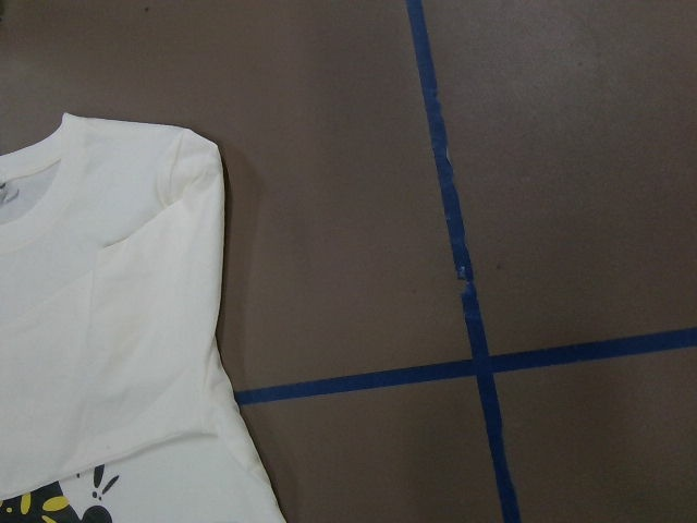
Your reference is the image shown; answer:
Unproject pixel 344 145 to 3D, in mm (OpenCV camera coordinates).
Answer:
(-4, -79, 349)

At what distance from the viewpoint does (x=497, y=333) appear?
0.306 metres

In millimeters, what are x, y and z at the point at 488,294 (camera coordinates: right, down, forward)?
(85, 21, 310)

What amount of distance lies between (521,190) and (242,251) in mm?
197

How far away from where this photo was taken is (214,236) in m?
0.372

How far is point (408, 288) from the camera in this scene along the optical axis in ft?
1.071

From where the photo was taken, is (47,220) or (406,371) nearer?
(406,371)

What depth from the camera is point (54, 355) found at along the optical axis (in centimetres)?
42.0

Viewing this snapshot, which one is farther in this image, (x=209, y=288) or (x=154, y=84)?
(x=154, y=84)

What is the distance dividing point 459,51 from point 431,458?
0.260 meters

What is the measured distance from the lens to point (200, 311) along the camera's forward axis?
0.373 metres

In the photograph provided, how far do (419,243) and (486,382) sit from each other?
95 mm

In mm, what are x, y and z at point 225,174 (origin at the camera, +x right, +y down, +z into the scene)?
(-94, -64, 381)

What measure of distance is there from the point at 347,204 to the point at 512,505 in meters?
0.212

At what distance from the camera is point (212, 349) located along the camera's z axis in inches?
14.49

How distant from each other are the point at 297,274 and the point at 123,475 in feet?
0.689

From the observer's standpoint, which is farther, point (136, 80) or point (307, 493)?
point (136, 80)

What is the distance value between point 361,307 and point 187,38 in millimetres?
258

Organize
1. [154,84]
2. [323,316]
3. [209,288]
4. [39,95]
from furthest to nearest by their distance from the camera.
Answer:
1. [39,95]
2. [154,84]
3. [209,288]
4. [323,316]

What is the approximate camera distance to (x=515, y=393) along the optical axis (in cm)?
30.0

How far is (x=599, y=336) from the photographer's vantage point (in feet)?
0.944

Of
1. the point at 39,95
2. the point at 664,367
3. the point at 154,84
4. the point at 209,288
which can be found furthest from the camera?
the point at 39,95

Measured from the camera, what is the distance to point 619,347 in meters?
0.284
